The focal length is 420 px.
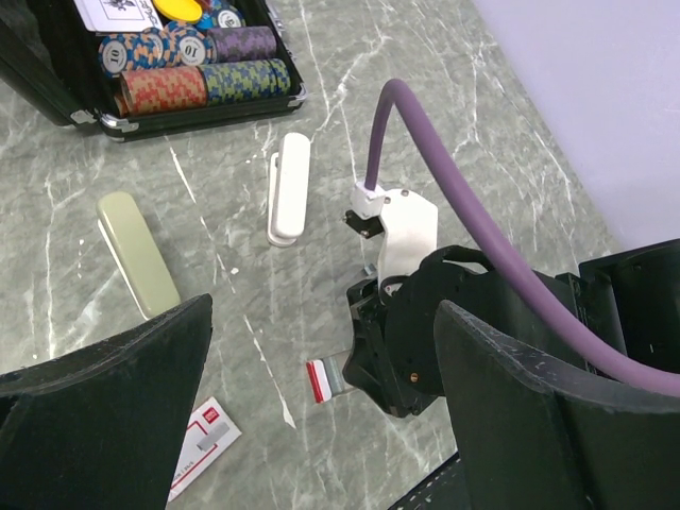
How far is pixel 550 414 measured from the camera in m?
0.067

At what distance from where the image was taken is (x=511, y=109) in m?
0.668

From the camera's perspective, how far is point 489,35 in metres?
0.718

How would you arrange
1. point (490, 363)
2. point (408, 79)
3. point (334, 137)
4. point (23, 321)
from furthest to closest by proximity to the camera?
point (408, 79) > point (334, 137) > point (23, 321) > point (490, 363)

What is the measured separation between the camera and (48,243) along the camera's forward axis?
33.3 cm

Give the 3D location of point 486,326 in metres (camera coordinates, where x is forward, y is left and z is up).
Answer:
(0.113, -0.040, -0.019)

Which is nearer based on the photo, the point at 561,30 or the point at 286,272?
the point at 286,272

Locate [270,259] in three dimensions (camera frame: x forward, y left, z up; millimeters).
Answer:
(408, 67, -2)

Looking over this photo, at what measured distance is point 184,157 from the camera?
407 millimetres

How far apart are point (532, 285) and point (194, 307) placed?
108 millimetres

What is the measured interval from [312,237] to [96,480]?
14.28 inches

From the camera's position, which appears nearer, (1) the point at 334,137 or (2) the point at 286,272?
(2) the point at 286,272

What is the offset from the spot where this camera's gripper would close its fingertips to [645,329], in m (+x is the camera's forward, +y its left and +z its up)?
(0.028, -0.138, -0.013)

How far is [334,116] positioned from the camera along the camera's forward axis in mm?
505

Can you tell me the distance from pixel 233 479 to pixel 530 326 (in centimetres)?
28.0

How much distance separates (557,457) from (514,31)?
2.747 ft

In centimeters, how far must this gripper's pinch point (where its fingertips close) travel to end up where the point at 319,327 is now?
26.1

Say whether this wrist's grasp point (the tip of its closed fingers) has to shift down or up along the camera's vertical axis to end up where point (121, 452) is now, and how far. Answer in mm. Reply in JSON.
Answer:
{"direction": "down", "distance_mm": 24}

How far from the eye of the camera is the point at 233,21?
0.467 metres

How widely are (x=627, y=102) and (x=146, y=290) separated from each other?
0.710m

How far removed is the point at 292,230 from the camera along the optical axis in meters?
0.387

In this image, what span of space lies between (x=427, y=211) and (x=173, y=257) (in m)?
0.228

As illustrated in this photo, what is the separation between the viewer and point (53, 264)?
330mm

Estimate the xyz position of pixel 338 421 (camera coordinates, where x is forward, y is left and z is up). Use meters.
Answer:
(0.381, 0.000, -0.150)

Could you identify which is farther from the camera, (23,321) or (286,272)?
(286,272)

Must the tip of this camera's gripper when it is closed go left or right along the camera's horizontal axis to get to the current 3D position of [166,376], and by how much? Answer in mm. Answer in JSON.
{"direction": "left", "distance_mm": 40}

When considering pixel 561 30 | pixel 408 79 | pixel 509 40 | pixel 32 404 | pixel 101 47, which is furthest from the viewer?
pixel 509 40
